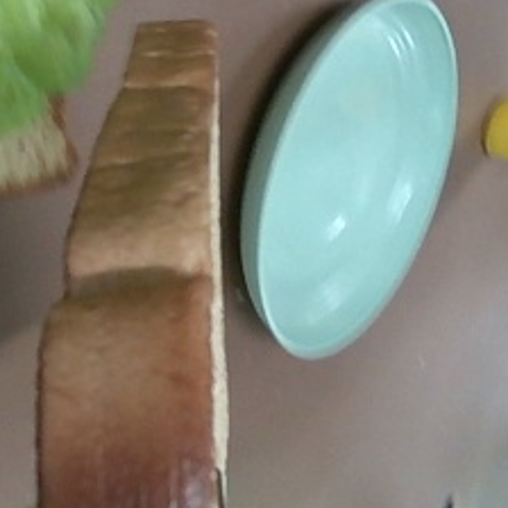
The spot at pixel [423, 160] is 2.2 cm above the table.
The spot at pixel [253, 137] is 0.0 cm above the table.
